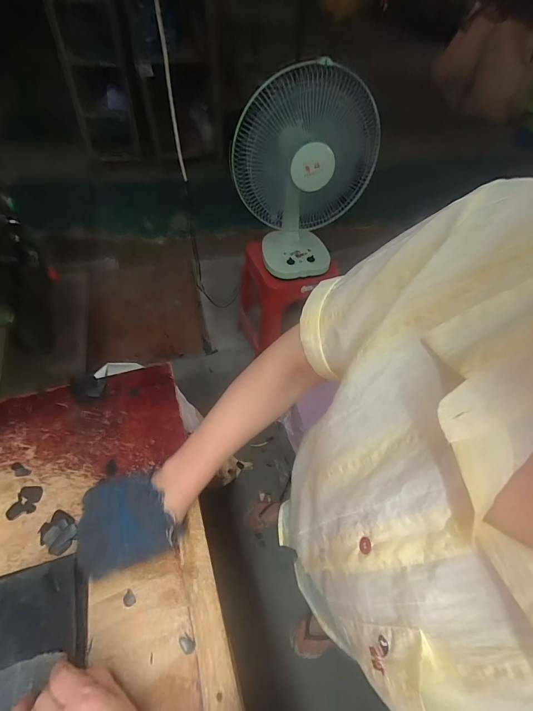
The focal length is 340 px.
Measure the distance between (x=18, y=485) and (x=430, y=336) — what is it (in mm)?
511

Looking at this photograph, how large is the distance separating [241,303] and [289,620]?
3.665 feet

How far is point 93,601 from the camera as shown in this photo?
375mm

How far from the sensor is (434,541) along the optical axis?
209 millimetres

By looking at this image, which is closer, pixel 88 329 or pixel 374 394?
pixel 374 394

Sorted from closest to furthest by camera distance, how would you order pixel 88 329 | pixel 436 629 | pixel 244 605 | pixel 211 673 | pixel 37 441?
pixel 436 629 < pixel 211 673 < pixel 37 441 < pixel 244 605 < pixel 88 329

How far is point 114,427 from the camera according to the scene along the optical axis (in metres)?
0.496

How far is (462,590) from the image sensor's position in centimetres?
19.5

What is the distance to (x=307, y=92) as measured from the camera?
792mm

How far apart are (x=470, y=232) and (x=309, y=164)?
79.9 centimetres

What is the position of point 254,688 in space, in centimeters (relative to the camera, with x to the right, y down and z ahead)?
(-3.1, 86.7, 89.5)

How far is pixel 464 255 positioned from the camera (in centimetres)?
20.4

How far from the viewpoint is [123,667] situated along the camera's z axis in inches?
13.75

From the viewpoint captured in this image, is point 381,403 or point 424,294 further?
point 381,403

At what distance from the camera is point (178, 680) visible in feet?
1.129

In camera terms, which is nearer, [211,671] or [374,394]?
[374,394]

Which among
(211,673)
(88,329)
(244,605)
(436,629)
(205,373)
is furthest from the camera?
(88,329)

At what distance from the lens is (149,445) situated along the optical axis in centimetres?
48.2

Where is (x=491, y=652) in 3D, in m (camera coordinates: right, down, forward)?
(0.116, 0.153, 0.177)

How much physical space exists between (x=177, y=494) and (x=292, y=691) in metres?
0.915

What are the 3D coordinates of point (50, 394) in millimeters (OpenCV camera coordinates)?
(-326, 59, 518)

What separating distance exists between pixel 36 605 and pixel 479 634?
0.409 metres

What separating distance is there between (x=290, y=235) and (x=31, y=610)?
1.122m
